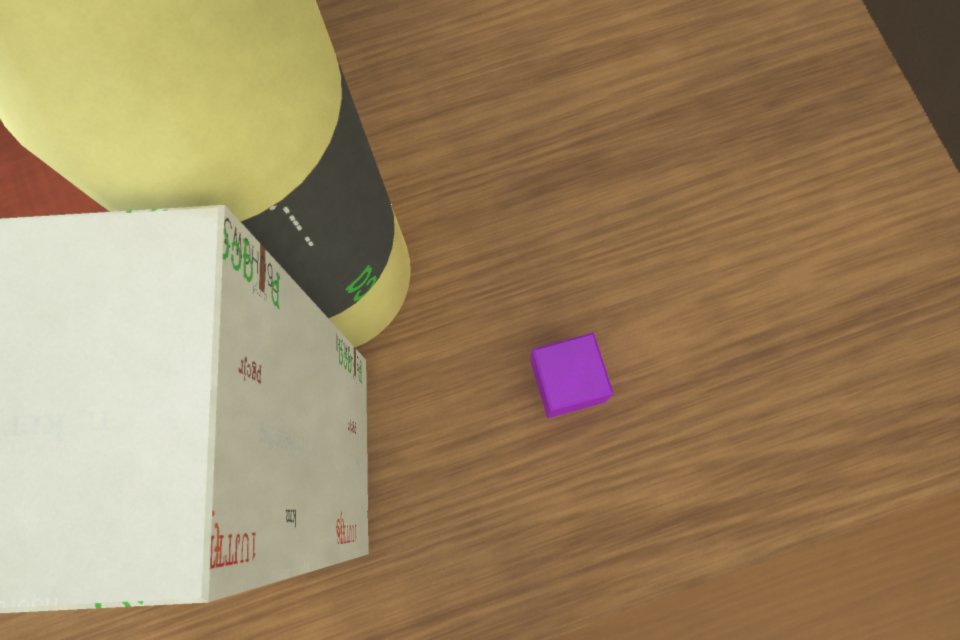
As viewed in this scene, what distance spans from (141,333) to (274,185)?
3.9 cm

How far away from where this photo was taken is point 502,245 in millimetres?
267

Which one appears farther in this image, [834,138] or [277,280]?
[834,138]

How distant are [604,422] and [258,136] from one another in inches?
6.35

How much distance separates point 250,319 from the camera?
0.447 ft

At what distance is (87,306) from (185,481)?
0.035 metres

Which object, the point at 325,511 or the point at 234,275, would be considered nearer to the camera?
the point at 234,275

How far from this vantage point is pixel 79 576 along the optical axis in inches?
4.36

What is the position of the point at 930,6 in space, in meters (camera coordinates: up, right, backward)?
(0.183, 0.263, -0.425)

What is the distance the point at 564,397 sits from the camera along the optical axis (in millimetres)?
231

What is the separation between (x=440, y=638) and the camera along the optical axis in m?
0.233

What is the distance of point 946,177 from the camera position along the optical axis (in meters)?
0.268

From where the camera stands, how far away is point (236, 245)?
0.131 m

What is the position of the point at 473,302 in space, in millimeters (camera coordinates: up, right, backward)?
(6, -2, -261)

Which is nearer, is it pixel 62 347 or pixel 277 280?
pixel 62 347

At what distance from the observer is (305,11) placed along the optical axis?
0.128 m

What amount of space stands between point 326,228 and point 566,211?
0.122 metres
